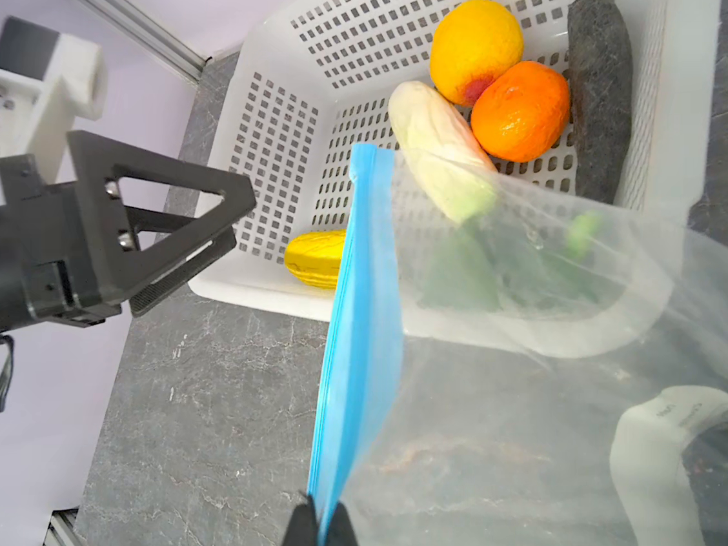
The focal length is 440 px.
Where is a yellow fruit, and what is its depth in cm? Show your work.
Position in the image: (479, 43)
Endpoints: (443, 18), (498, 77)
Size in the image = sqrt((498 - 443)^2 + (77 - 18)^2) = 81 px
True size ≈ 5.6 cm
Distance from the camera = focal length * true size / size in the image = 440 * 5.6 / 81 = 30.4 cm
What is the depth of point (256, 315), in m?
0.477
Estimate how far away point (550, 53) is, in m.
0.319
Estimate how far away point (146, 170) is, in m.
0.189
